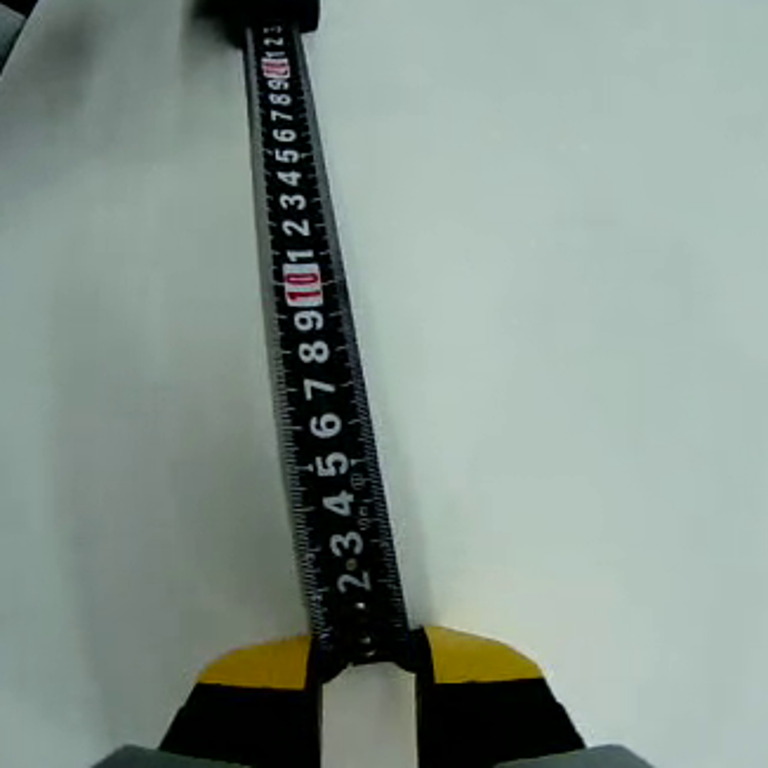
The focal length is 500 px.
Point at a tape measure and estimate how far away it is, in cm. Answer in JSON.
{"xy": [333, 481], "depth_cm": 12.3}
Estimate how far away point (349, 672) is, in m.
0.12
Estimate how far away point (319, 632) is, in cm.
11.1
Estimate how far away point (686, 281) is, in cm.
14.2
